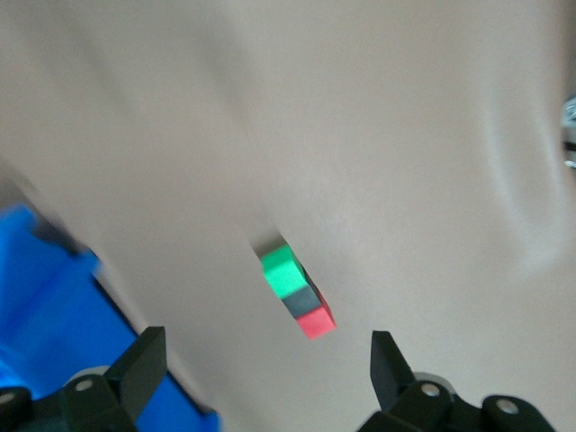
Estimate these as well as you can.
How far must the arm move sideways so the gripper is aligned with the small bright green matte cube @ (283, 270)? I need it in cm. Digits only. Count right as positive.
Answer:
+0.2
Advance the TCP 50 centimeters along its approach direction: would it remain short of the small bright green matte cube @ (283, 270)? (Y/N)
Answer:
N.
